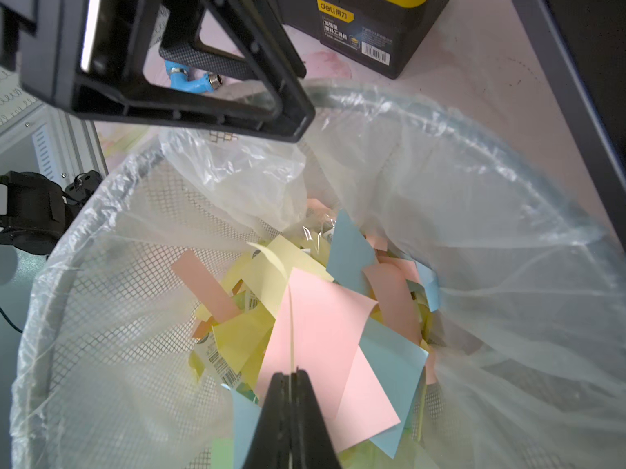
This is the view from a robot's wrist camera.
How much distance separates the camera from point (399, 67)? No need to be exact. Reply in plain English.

In camera coordinates, point (399, 67) has a depth of 378 mm.

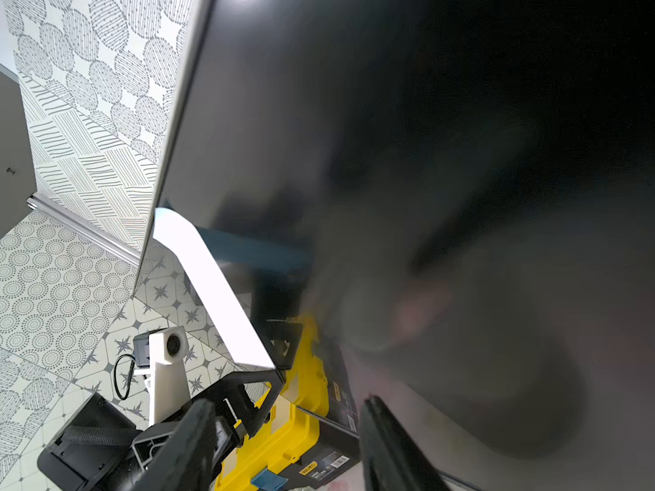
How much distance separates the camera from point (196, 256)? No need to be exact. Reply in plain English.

In camera coordinates, point (196, 256) has a depth of 135 mm.

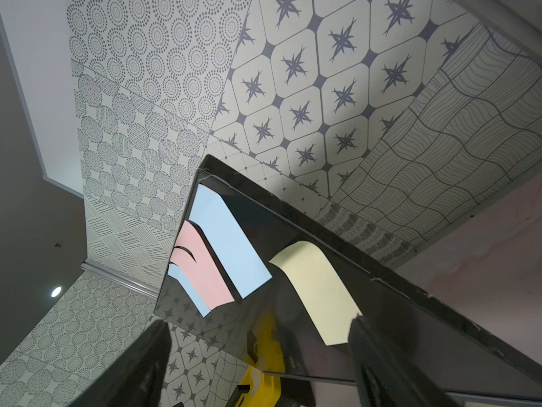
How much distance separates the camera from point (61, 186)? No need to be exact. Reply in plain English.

In camera coordinates, point (61, 186) has a depth of 885 mm.

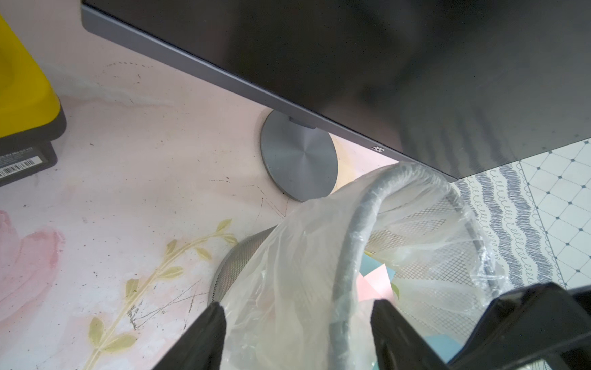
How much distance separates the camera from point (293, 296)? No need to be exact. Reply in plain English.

In camera coordinates, point (293, 296) has a depth of 129 mm.

